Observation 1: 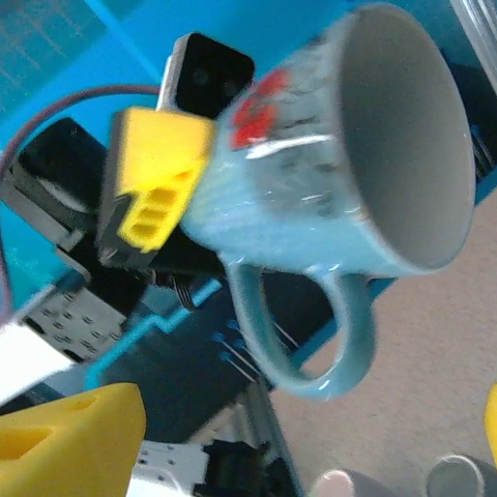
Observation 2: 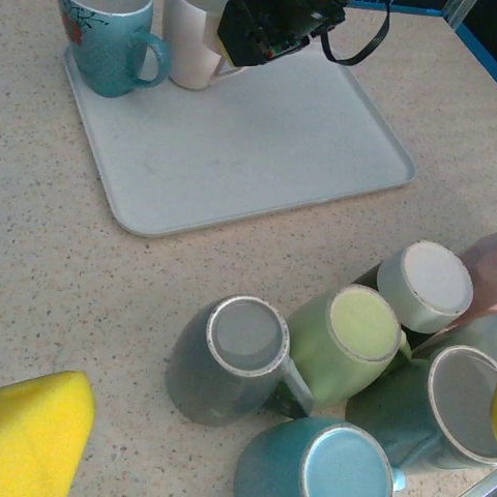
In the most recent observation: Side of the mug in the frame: left.
